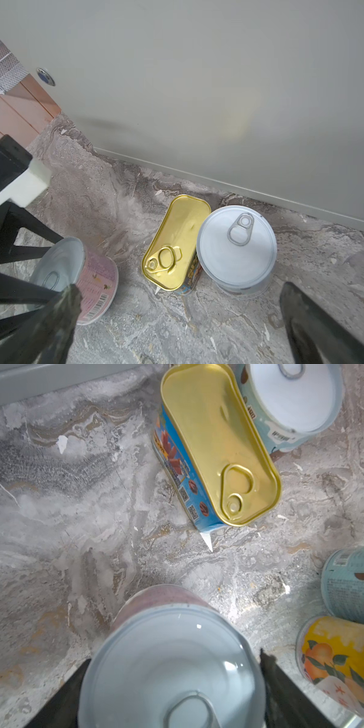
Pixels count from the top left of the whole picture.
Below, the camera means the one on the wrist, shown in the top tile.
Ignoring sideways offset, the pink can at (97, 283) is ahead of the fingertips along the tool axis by 9.0 cm.
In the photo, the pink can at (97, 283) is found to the left of the gripper.
